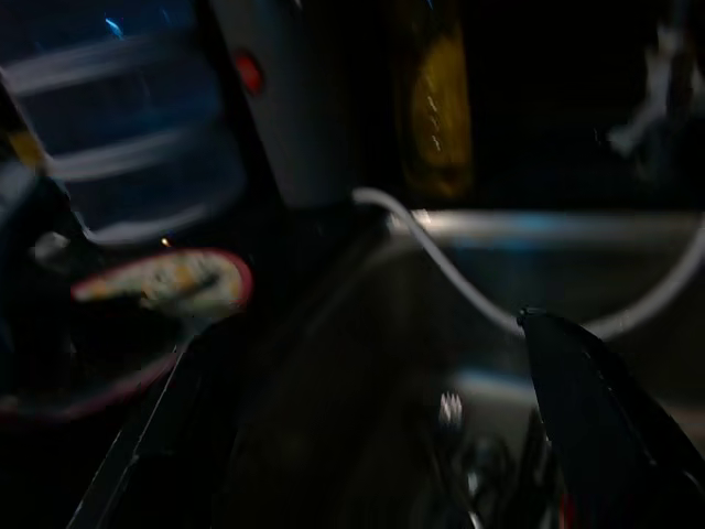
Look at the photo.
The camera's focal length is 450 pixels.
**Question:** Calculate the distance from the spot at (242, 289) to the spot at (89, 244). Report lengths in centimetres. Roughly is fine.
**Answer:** 35

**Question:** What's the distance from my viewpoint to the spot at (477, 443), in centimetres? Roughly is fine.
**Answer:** 44

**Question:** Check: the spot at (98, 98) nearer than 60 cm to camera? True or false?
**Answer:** true

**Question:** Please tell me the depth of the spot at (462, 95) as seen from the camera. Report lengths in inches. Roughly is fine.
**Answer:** 17

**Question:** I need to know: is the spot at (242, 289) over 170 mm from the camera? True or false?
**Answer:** true

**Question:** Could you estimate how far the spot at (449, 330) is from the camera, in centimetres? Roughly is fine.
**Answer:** 47

